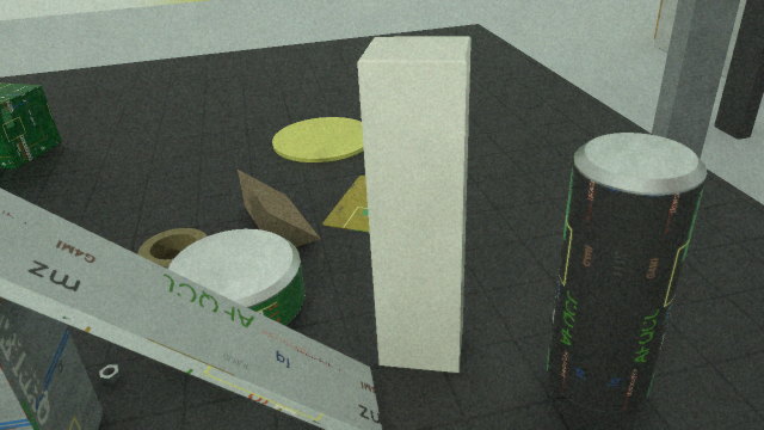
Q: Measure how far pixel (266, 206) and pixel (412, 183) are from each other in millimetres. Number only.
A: 191
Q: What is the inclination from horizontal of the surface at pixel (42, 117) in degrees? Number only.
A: 90
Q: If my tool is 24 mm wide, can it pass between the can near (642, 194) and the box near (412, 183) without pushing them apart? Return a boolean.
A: True
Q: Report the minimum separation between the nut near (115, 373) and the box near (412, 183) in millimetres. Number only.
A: 148
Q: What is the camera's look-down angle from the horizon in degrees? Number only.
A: 31
